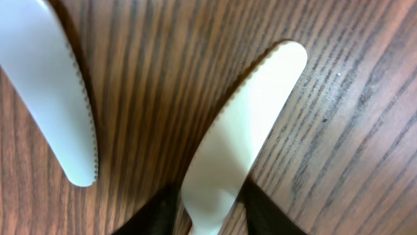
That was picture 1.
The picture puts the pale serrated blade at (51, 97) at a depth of 2.9 inches.
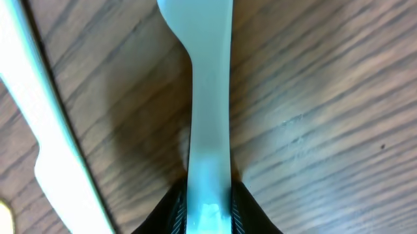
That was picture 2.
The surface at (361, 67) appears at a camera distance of 2.8 inches.
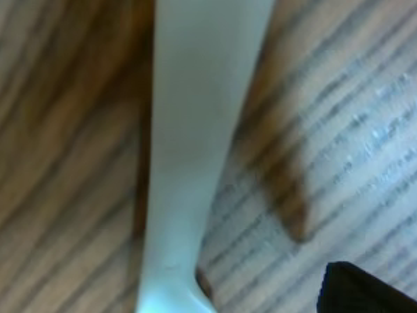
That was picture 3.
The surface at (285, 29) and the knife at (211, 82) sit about 0.7 inches from each other.
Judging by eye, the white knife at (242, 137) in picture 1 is 3.1 inches from the camera.
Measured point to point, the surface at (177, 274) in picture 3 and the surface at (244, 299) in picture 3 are 0.7 inches apart.
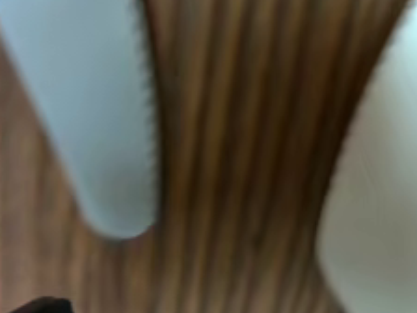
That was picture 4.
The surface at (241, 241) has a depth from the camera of 4.1 inches.
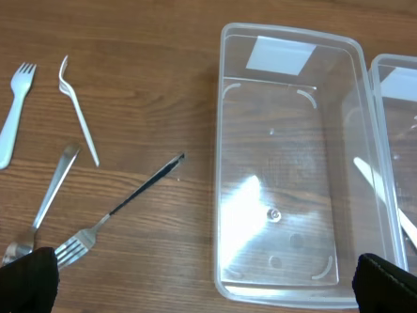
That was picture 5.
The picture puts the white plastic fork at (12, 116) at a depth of 15.6 inches.
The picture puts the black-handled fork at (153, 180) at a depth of 15.5 inches.
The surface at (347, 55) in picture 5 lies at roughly 15.9 inches from the camera.
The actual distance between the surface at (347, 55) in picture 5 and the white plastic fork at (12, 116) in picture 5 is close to 17.6 inches.
